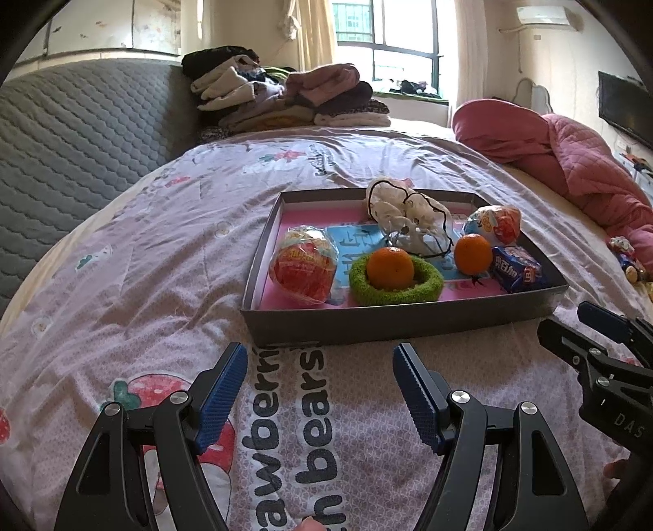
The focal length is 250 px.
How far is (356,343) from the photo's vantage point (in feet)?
0.58

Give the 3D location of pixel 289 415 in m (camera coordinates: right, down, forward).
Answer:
(-0.020, 0.081, 0.135)

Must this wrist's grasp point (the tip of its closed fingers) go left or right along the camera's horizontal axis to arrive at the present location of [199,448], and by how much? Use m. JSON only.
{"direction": "left", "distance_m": 0.037}

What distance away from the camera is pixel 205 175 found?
0.50 metres

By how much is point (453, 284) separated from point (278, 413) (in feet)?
0.61

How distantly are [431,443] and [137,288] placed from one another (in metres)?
0.29

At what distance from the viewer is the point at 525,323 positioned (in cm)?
17.3

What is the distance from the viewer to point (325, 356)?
0.556 ft

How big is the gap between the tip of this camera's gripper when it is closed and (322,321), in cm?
3.5

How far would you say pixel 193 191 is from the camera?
431 millimetres

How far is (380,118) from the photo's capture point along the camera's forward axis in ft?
3.46

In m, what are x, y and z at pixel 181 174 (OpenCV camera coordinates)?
(-0.362, -0.270, 0.531)

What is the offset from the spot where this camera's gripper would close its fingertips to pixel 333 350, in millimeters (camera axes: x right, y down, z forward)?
(8, 15, 43)

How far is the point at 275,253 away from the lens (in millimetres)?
194

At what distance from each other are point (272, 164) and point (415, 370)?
53.2 centimetres

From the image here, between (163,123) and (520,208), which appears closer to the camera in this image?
(520,208)

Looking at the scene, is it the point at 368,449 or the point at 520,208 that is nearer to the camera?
the point at 368,449

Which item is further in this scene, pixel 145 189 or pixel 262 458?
pixel 145 189

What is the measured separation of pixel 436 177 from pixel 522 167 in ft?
1.63

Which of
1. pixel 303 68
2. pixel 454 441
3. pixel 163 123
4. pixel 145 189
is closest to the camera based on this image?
pixel 454 441

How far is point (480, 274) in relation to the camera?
8.79 inches

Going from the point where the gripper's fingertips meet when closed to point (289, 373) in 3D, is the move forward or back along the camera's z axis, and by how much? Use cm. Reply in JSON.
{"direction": "forward", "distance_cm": 2.9}

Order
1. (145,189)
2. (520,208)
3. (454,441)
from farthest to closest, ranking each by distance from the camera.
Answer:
(145,189), (520,208), (454,441)

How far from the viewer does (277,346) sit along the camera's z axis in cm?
17.8

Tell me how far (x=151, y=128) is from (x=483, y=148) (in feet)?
4.08

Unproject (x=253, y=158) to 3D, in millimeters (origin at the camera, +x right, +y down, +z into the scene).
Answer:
(-175, -307, 565)

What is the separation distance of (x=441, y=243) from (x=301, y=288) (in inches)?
5.93
